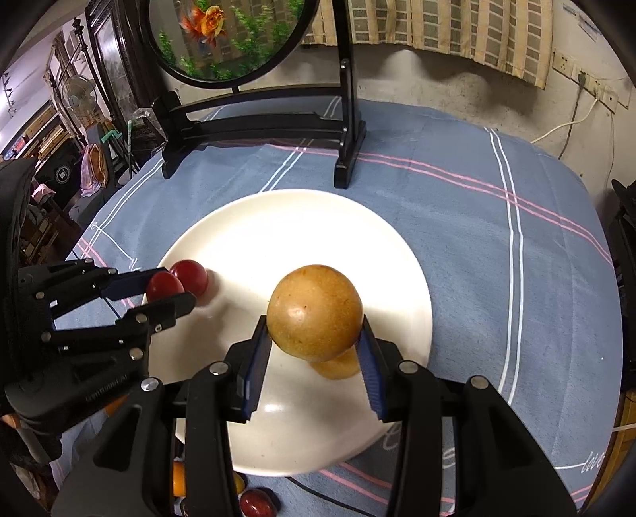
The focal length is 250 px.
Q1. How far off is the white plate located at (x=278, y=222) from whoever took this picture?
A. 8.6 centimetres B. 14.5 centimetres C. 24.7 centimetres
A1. C

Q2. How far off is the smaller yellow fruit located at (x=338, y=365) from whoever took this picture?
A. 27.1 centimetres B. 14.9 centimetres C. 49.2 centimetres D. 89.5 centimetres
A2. B

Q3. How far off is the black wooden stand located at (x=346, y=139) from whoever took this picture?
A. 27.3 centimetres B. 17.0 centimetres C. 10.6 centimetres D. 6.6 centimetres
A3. A

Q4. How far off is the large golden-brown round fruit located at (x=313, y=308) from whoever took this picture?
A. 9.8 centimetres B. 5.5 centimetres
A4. A

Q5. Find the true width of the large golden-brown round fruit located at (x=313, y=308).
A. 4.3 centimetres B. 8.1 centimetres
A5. A

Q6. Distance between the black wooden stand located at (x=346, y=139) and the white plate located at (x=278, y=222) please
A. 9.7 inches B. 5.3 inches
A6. B

